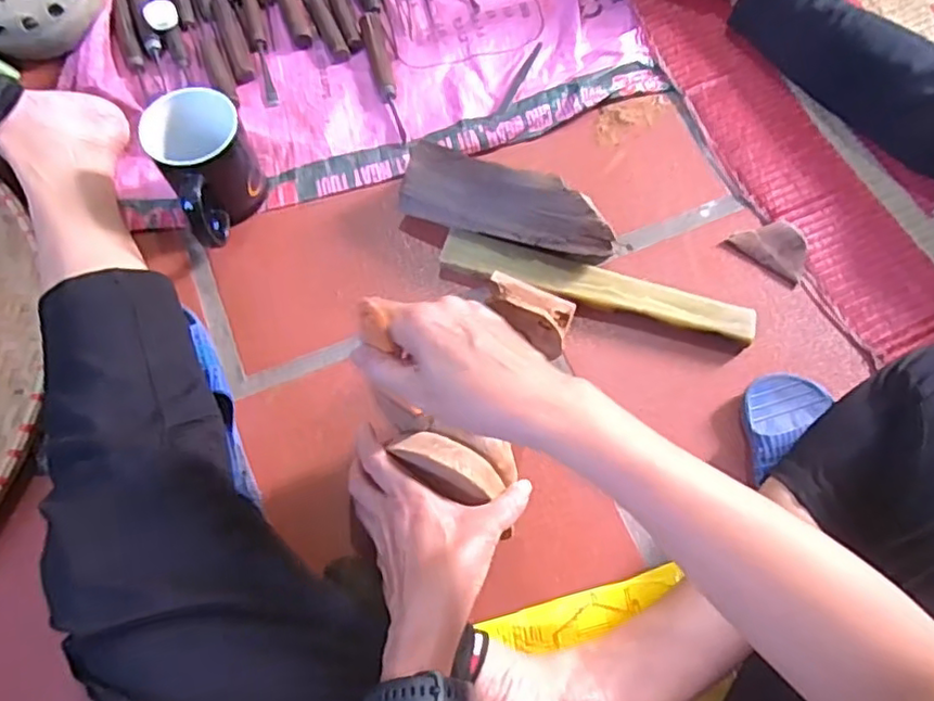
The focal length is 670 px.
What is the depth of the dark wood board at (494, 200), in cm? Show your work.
Edges: (403, 177), (614, 235)
Physical span: about 19.8 cm
Span in pixels = sqrt((614 - 403)^2 + (235 - 177)^2) = 219 px
Depth = focal length * physical span / span in pixels = 670 * 19.8 / 219 = 60.6 cm
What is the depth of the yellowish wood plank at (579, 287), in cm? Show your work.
Edges: (442, 247), (757, 326)
Physical span: about 29.7 cm
Span in pixels = sqrt((757 - 442)^2 + (326 - 247)^2) = 325 px
Depth = focal length * physical span / span in pixels = 670 * 29.7 / 325 = 61.2 cm
